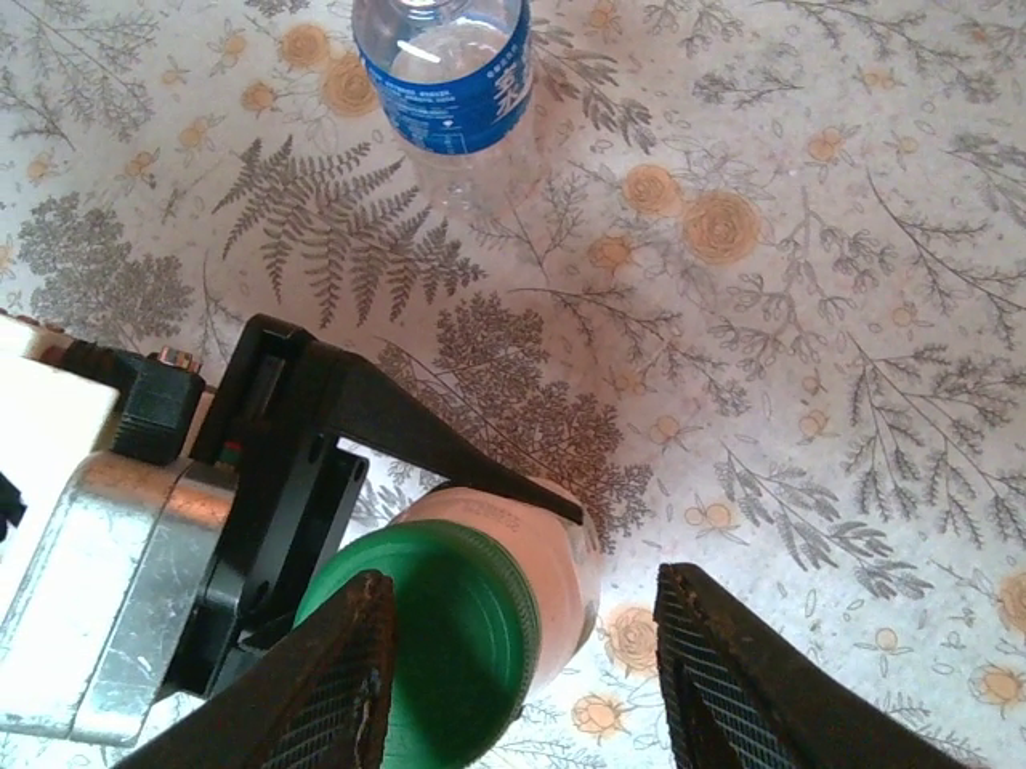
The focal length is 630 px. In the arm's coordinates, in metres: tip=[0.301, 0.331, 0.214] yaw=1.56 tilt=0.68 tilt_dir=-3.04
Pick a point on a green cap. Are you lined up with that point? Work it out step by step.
Green cap: at (465, 599)
Spot straight below the gripper: (528, 599)
Offset right in the picture ≈ -0.010 m
Offset up in the picture ≈ 0.000 m
Picture right, in the arm's axes = (cos(yaw), sin(yaw)) = (cos(1.56), sin(1.56)) = (0.011, 1.000)
Picture up, in the arm's axes = (-sin(yaw), cos(yaw)) = (-1.000, 0.011)
Move = offset right × picture right + offset up × picture up = -0.010 × (0.011, 1.000) + 0.000 × (-1.000, 0.011) = (0.000, -0.010) m
New position = tip + move = (0.301, 0.331) + (0.000, -0.010) = (0.301, 0.321) m
Length of the move = √(0.000² + (-0.010)²) = 0.010 m
Lined up (within 0.02 m)? 0.010 < 0.02, so yes
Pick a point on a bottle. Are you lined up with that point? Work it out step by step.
Bottle: at (446, 63)
Spot straight below the gripper: (528, 599)
Offset right in the picture ≈ -0.032 m
Offset up in the picture ≈ 0.164 m
Picture right, in the arm's axes = (cos(yaw), sin(yaw)) = (cos(1.56), sin(1.56)) = (0.011, 1.000)
Picture up, in the arm's axes = (-sin(yaw), cos(yaw)) = (-1.000, 0.011)
Move = offset right × picture right + offset up × picture up = -0.032 × (0.011, 1.000) + 0.164 × (-1.000, 0.011) = (-0.164, -0.030) m
New position = tip + move = (0.301, 0.331) + (-0.164, -0.030) = (0.137, 0.301) m
Length of the move = √((-0.164)² + (-0.030)²) = 0.167 m
Lined up (within 0.02 m)? 0.167 ≥ 0.02, so no
